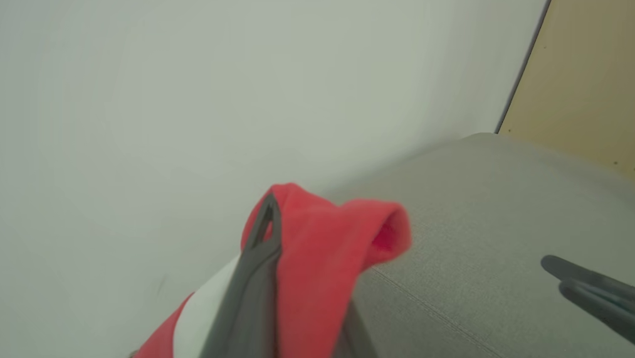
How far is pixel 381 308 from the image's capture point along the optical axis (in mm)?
463

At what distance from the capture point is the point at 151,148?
42.2 cm

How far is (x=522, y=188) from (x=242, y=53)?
0.665m

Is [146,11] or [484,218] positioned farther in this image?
[484,218]

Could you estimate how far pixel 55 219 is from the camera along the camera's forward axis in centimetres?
36.7

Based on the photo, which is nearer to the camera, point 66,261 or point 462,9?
point 66,261

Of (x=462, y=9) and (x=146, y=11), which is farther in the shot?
(x=462, y=9)

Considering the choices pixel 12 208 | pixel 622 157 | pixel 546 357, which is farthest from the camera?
pixel 622 157

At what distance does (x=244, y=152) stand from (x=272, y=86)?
13.2 centimetres

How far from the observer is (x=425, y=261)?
47.6cm

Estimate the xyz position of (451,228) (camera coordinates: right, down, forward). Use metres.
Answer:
(0.222, 0.082, 0.540)

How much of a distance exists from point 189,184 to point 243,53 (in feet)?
0.764

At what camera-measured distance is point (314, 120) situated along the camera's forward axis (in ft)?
2.166

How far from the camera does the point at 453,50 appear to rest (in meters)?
0.995

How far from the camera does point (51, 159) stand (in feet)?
1.097

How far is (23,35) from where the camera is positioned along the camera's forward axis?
0.267 meters

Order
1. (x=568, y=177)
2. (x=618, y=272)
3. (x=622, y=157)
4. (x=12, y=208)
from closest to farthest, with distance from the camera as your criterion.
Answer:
(x=12, y=208) → (x=618, y=272) → (x=568, y=177) → (x=622, y=157)

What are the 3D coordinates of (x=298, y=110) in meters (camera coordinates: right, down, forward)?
(-0.039, -0.138, 0.607)

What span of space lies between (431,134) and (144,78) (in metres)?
1.051

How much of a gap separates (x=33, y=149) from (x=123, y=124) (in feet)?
0.336

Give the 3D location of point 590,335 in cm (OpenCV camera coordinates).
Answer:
(33.3, 19.0, 39.7)

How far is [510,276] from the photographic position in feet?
1.522

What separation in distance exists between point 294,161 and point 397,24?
1.332 feet
